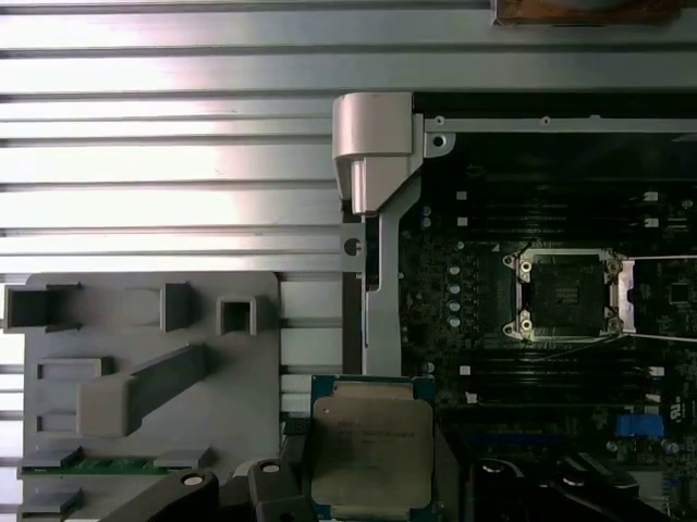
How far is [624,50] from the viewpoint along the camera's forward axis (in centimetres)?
37.4

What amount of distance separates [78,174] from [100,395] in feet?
0.786

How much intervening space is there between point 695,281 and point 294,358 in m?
0.332

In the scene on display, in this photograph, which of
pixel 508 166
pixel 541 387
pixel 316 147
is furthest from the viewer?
pixel 316 147

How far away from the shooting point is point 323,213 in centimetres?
37.4

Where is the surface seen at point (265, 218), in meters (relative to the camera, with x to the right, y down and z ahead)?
(-0.070, -0.041, 0.374)

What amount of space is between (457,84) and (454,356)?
23.3cm

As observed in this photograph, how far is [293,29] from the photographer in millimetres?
380

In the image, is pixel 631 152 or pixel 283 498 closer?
pixel 283 498

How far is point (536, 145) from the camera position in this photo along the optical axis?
0.228m

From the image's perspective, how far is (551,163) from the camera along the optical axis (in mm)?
283

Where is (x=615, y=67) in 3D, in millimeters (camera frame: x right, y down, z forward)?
(236, -173, 374)

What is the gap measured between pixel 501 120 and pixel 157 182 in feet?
0.971

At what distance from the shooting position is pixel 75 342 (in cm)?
36.5

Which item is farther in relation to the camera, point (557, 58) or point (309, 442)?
point (557, 58)

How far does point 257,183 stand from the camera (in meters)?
0.376

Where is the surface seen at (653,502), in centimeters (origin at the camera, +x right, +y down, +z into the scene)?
(24.4, 18.9, 34.0)

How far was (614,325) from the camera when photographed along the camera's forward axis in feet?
1.112

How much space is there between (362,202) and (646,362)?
0.285 meters

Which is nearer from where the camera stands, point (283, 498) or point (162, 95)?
point (283, 498)

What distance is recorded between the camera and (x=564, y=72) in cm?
37.5

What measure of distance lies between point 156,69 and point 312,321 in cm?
26.3

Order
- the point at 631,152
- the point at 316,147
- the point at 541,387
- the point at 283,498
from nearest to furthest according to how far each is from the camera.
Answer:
the point at 283,498 → the point at 631,152 → the point at 541,387 → the point at 316,147
